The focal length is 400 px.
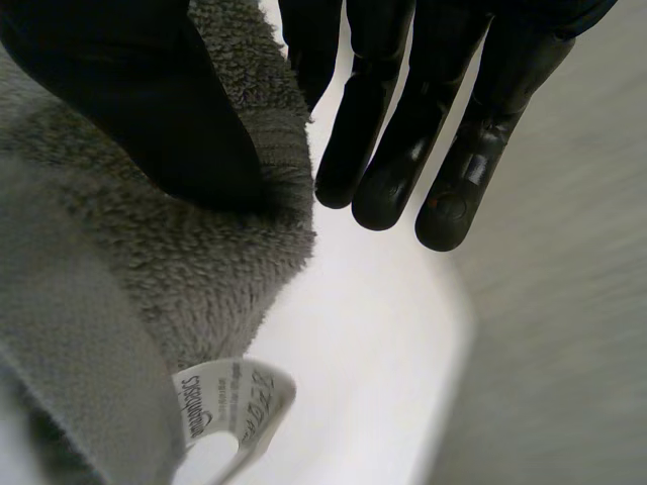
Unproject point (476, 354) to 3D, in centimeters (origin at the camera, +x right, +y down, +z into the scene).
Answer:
(27.1, 19.9, 68.8)

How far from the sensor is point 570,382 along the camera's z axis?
620 millimetres

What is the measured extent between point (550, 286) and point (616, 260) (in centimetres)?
9.0

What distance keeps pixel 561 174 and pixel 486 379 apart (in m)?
0.372

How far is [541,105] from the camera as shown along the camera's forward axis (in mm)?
518

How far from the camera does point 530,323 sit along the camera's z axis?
62.3 cm

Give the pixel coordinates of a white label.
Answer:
[227, 404]

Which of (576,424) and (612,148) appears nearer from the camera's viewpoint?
(612,148)

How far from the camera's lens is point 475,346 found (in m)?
0.684

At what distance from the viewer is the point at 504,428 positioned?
70.8 cm

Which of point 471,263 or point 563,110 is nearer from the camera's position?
point 563,110

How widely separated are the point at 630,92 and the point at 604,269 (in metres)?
0.230

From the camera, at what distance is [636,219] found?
0.507m

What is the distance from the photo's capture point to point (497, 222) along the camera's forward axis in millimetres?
596

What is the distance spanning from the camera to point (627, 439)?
606 millimetres

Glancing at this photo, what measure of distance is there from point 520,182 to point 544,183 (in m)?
0.031

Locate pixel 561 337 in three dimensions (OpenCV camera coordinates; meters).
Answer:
(0.370, 0.151, 0.605)
